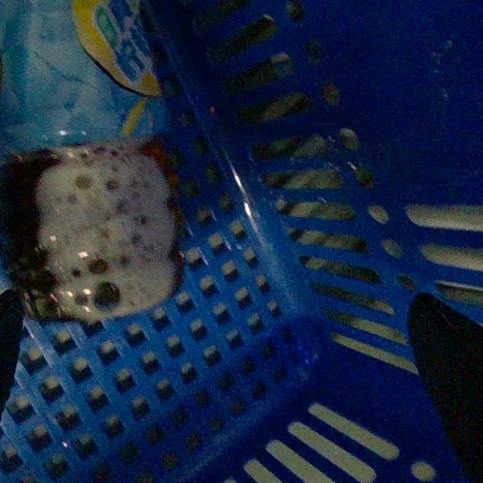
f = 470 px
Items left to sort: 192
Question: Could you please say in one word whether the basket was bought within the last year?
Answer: Unknown

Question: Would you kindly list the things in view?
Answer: A basket, a light blue package, a dark item with pale bubbles, gripper tips

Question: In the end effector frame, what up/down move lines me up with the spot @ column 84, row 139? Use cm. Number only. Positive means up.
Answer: +1.7

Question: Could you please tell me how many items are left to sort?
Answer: There are 192 items left to sort.

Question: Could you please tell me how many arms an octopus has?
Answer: Eight arms

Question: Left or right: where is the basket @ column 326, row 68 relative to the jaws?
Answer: right

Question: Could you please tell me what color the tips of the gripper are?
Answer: The gripper tips are black.

